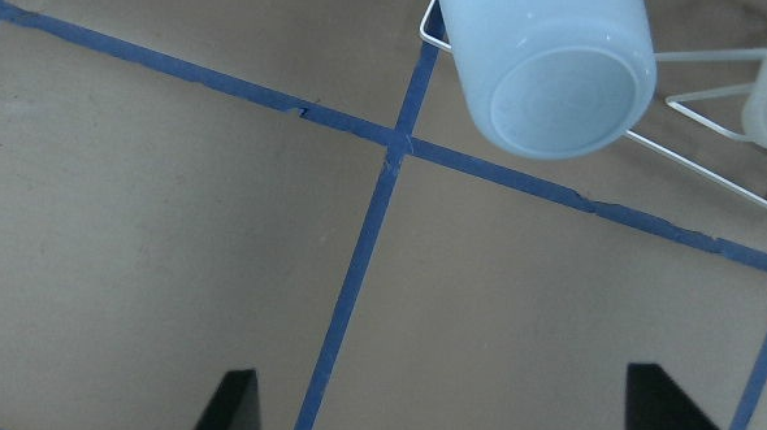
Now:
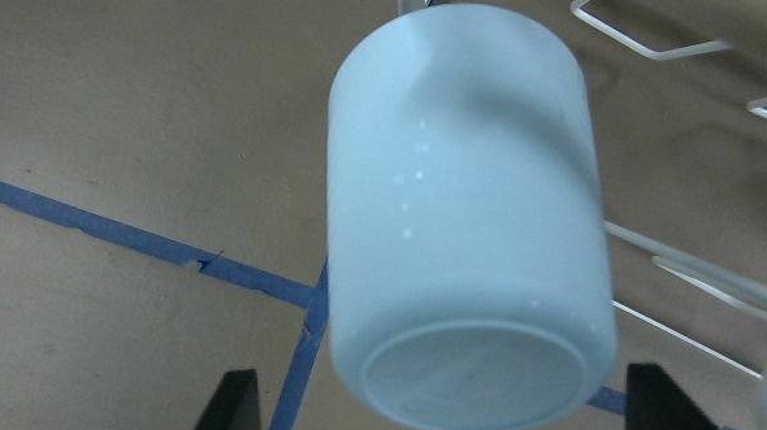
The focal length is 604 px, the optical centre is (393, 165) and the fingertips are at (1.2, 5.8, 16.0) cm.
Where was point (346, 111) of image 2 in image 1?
out of view
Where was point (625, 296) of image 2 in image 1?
[644, 131]
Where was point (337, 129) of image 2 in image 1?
out of view
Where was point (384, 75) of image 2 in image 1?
out of view
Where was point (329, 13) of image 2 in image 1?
out of view
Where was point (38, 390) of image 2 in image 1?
[172, 213]
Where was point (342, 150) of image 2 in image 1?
out of view
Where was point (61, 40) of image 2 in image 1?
out of view
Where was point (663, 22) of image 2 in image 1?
out of view
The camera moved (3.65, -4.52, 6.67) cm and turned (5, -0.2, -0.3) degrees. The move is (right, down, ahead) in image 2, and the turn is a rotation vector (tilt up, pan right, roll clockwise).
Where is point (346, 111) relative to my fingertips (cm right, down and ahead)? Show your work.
Same point in image 1: out of view, so can't triangulate
Depth by eye ≈ 15.1 cm
Right of the camera = (x - centre x) * depth / focal length = (346 - 393) * 15.1 / 604 = -1.2 cm
Down from the camera = (y - centre y) * depth / focal length = (111 - 165) * 15.1 / 604 = -1.3 cm
From the fingertips = (right, down, depth) - fingertips = (-1.2, -1.3, 15.1) - (1.2, 5.8, 16.0) = (-2.4, -7.1, -0.9) cm
Between the fingers? no
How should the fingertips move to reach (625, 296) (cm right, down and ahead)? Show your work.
Same point in image 1: (644, 131)
Lens distortion: small
Corrected for the turn = (644, 131) rotated by (-5, 0.2, 0.3) degrees = (646, 185)
Parallax in y = 185 - 296 = -111 px
Pixels from centre = 185 - 165 = 20 px
Depth = (focal length * move down - pixels from centre * move ahead) / parallax = (604 * (-4.52) - 20 * 6.67) / (-111) = (-2730.08 - 133.4) / (-111) = -2863.48 / (-111) = 25.8 cm
Right of the camera = (x - centre x) * depth / focal length = (625 - 393) * 25.8 / 604 = 9.9 cm
Down from the camera = (y - centre y) * depth / focal length = (296 - 165) * 25.8 / 604 = 5.6 cm
From the fingertips = (right, down, depth) - fingertips = (9.9, 5.6, 25.8) - (1.2, 5.8, 16.0) = (8.7, -0.2, 9.8) cm
Between the fingers? no
